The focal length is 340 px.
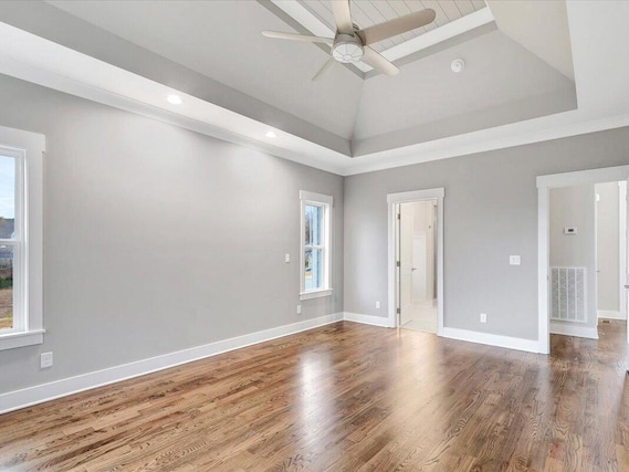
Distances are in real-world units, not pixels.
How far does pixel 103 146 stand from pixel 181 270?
1478 millimetres

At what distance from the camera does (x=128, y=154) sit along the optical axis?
3.56 metres

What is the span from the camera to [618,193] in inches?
241

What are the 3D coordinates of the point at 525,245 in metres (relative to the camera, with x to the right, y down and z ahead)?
(2.71, 0.13, 4.33)

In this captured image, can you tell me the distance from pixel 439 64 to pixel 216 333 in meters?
4.20

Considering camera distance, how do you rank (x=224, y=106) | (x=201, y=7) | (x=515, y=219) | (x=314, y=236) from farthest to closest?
1. (x=314, y=236)
2. (x=515, y=219)
3. (x=224, y=106)
4. (x=201, y=7)

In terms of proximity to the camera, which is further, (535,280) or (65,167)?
(535,280)

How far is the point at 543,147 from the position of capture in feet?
13.9

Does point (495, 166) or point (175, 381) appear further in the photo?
point (495, 166)

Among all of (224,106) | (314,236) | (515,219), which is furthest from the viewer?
(314,236)

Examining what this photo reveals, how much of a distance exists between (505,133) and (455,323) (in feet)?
8.75

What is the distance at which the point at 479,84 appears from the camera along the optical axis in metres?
4.03

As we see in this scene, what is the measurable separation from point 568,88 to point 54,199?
521cm

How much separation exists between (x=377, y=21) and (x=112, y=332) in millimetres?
4121

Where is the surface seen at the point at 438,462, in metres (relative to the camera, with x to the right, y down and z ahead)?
(0.77, 1.40, 2.10)

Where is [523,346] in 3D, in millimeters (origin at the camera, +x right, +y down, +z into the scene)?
(2664, 1408, 4305)

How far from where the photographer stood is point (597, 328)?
527 cm

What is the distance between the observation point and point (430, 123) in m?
4.67

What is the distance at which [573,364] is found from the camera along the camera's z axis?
3.78 meters

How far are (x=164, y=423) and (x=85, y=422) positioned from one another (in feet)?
1.95

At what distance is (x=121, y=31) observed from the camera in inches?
114

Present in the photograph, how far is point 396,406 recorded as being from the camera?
9.35ft
